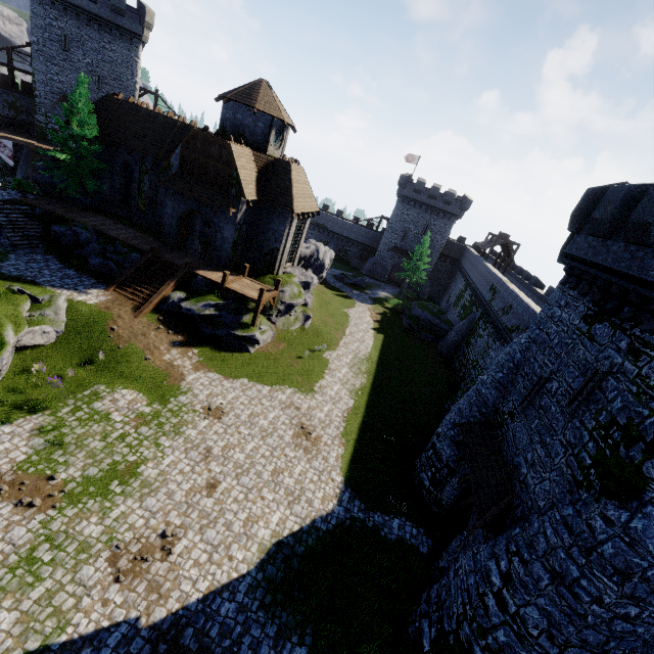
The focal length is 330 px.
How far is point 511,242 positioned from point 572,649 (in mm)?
42575

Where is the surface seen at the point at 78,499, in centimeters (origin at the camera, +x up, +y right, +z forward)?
(-653, -943, 1240)

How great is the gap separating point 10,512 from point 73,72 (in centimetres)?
4718

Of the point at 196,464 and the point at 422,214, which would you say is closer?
the point at 196,464

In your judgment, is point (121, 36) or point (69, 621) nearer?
point (69, 621)

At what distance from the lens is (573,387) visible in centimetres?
1123

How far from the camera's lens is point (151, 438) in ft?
51.3

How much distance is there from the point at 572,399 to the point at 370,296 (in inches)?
1446

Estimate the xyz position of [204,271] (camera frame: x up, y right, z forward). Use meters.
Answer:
(4.23, -9.27, 24.83)

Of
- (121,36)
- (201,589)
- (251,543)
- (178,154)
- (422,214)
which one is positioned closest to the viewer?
(201,589)

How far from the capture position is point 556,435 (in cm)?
1107

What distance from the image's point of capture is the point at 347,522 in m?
15.5

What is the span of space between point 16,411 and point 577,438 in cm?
2216

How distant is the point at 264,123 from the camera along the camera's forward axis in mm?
25516

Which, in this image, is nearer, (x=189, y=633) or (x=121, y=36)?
(x=189, y=633)

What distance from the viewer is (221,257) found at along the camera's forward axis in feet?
85.4

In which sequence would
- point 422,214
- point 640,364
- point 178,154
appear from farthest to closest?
point 422,214 > point 178,154 > point 640,364

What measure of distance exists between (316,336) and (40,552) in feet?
73.2

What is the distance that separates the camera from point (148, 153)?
2728 centimetres

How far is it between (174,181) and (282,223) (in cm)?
845

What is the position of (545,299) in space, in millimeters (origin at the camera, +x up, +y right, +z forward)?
(2483, 20005, 29984)

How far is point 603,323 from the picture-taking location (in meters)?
11.2

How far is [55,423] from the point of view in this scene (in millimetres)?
14711
